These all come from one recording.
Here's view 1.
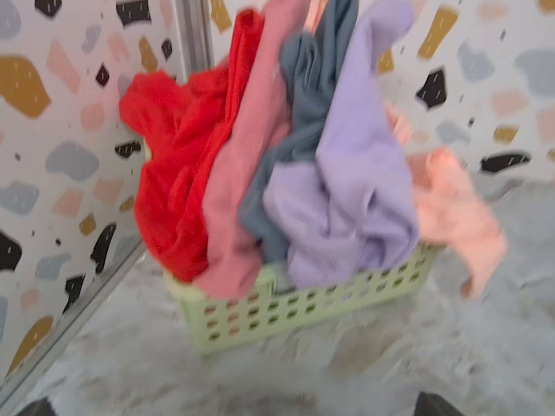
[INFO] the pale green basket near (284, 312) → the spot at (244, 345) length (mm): 42
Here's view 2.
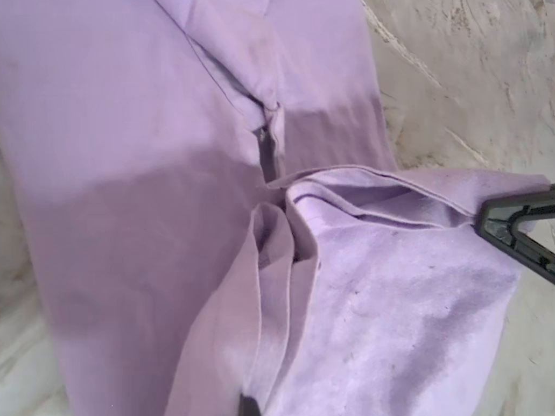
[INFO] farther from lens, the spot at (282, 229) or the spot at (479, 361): spot at (479, 361)
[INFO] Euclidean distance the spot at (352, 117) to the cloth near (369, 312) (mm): 114
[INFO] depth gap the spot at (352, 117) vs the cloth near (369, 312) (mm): 50
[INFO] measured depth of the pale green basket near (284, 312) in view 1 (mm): 262
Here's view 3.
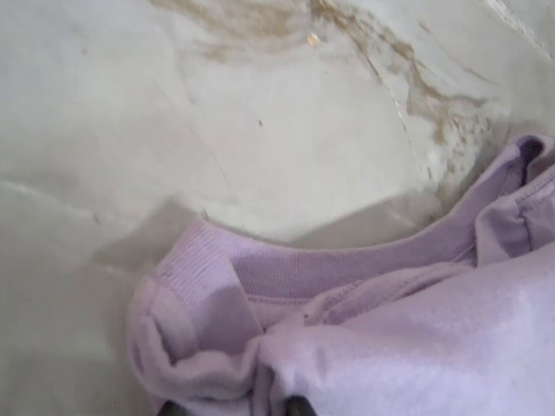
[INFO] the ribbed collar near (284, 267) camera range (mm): 116
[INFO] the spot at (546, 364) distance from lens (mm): 128
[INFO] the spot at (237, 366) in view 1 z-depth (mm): 259
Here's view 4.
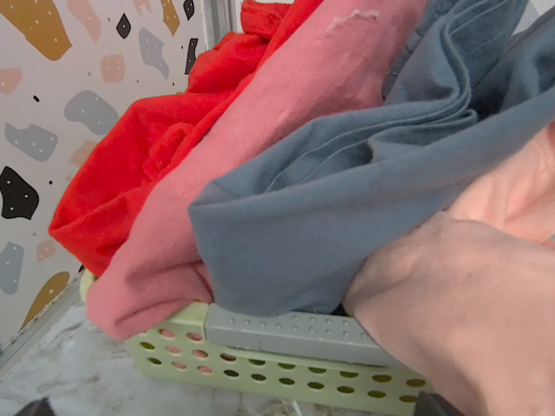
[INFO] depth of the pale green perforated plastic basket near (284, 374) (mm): 180
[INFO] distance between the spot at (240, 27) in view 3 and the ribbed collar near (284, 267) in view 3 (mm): 76
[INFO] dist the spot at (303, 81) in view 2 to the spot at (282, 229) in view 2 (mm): 95
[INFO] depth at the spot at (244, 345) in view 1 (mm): 272
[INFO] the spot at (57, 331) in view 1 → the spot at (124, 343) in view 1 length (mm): 117
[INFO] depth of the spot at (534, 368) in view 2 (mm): 361
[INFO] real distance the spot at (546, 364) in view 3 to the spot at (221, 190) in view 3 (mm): 118
